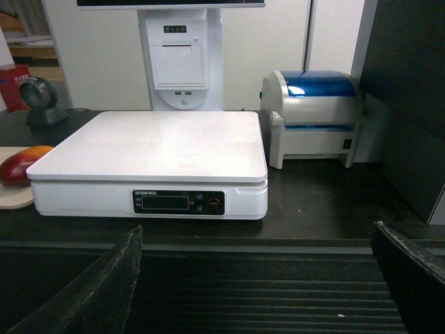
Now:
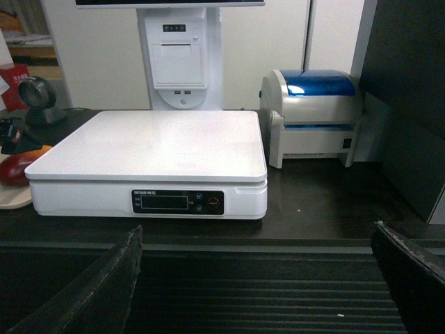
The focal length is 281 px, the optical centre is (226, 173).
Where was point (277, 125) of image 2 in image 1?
[278, 126]
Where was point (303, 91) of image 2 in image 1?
[303, 92]
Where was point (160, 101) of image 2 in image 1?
[161, 101]
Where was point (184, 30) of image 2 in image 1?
[185, 31]
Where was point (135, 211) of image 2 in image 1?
[136, 211]
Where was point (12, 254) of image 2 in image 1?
[13, 254]
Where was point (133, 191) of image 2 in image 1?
[134, 191]
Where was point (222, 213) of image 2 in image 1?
[222, 213]
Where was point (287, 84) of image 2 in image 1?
[287, 85]
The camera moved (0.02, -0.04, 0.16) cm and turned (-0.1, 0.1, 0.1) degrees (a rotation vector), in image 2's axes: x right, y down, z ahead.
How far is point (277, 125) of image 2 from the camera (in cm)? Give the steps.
Same point in image 1: (278, 126)
Lens distortion: small
Corrected for the turn = (278, 126) rotated by (0.1, -0.1, -0.1) degrees = (277, 125)
Disparity in x = 277 - 277 = 0 px, too small to triangulate
Depth by eye ≈ 53.1 cm
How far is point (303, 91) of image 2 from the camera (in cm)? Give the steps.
Same point in image 1: (303, 92)
Lens distortion: small
Corrected for the turn = (303, 92) rotated by (0.1, -0.1, -0.1) degrees = (302, 91)
Disparity in x = 302 - 303 = -1 px, too small to triangulate
Depth by eye ≈ 52.0 cm
